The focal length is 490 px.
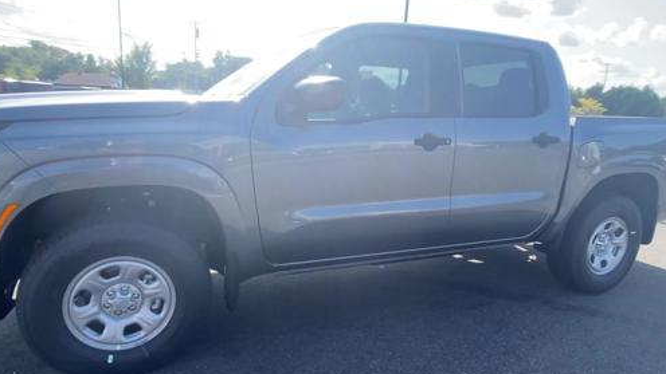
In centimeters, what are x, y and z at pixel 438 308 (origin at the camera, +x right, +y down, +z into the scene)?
(79, 93, 376)

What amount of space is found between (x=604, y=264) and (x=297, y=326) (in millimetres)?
2757

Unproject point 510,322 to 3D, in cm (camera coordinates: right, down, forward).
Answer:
(127, 98, 359)

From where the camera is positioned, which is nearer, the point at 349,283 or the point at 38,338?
the point at 38,338

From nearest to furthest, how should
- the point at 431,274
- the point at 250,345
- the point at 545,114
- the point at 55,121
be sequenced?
the point at 55,121
the point at 250,345
the point at 545,114
the point at 431,274

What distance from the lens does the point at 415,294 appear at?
13.2ft

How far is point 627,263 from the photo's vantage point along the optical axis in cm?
440

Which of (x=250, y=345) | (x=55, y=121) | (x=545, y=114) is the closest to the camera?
(x=55, y=121)

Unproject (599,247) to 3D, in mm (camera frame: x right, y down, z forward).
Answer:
(2247, 515, 4294)

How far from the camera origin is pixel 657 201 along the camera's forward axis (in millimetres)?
4431

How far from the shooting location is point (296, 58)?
118 inches

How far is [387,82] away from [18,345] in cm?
293

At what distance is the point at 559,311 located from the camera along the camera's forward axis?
3.84m

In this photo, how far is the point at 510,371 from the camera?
2.91 m

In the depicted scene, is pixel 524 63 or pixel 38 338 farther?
pixel 524 63

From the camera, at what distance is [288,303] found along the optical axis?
3.76 m

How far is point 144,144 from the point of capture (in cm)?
248

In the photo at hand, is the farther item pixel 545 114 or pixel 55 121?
pixel 545 114

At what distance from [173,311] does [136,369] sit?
0.37 m

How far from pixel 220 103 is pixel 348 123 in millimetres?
780

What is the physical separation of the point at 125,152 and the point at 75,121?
0.28 meters

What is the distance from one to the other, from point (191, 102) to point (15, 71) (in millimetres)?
75202

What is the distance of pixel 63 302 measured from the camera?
2.47 m
